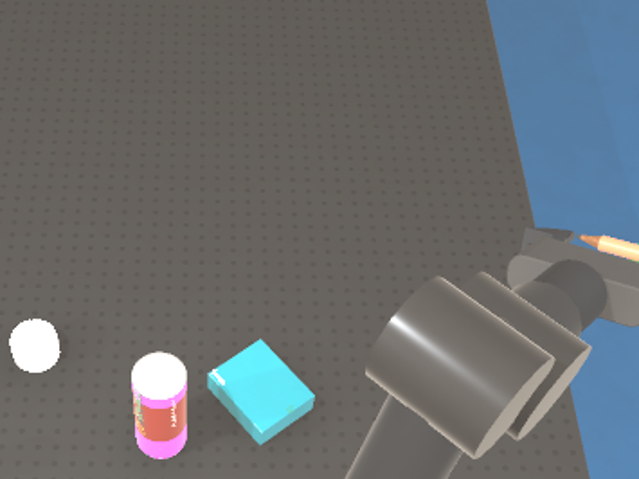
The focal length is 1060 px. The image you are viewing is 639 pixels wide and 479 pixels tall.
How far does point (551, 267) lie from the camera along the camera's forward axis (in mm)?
853

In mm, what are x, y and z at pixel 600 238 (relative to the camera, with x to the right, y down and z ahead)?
(245, 1, 964)

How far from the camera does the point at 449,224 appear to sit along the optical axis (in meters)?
1.338

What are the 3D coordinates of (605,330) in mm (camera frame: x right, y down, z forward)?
(525, 170, 2010)

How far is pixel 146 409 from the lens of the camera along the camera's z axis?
1.014 metres

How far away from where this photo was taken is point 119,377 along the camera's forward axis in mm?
1152

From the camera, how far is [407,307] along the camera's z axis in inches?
26.62

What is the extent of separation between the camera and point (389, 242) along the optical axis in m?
1.311

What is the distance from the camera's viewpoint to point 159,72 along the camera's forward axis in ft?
4.768

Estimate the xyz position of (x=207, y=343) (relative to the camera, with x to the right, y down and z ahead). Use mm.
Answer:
(-126, 117, 1193)

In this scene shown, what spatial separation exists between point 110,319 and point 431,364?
0.617 metres

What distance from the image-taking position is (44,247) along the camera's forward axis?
1.251m

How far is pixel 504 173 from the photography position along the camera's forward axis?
4.593 ft
